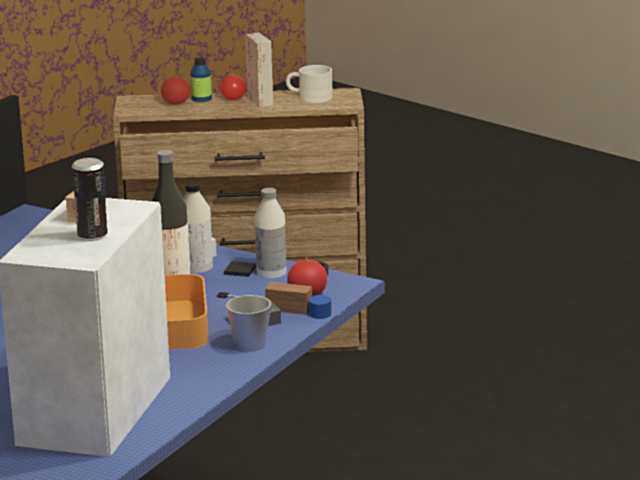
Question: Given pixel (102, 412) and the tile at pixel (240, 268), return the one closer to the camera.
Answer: Pixel (102, 412).

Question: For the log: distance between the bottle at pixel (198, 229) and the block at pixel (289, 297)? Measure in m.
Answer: 0.29 m.

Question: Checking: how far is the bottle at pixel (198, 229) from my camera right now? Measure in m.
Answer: 4.00 m.

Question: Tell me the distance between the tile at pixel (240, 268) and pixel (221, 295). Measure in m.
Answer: 0.13 m.

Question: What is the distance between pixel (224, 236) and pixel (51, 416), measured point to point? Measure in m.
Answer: 1.84 m.

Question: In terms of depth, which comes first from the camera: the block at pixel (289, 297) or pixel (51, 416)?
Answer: Pixel (51, 416).

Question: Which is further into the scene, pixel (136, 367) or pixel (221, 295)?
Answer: Pixel (221, 295).

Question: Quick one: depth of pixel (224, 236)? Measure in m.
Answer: 5.12 m.

